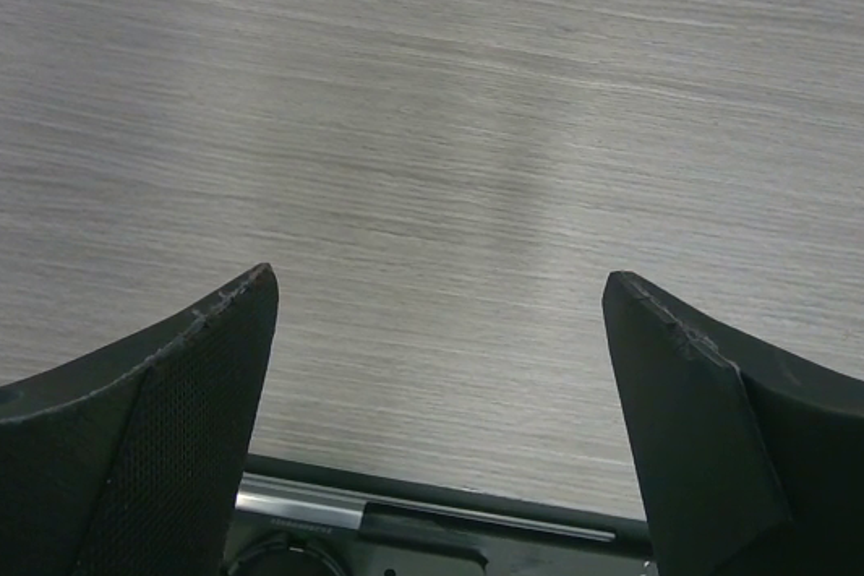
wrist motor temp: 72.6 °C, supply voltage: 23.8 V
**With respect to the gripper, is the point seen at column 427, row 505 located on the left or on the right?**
Left

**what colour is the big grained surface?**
Greyish beige

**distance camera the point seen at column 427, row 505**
13.3 inches

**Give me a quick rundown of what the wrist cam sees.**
Two dark gripper fingers come in from the lower left and lower right, with a gap between them. Behind them is a flat surface with a streaky, wood-like grain. Along the bottom edge there's part of a dark object with a shiny metallic strip and a round part.

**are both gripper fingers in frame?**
Yes, both are.

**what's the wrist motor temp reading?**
The wrist motor temperature is 72.6 °C.

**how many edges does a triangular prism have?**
Nine edges

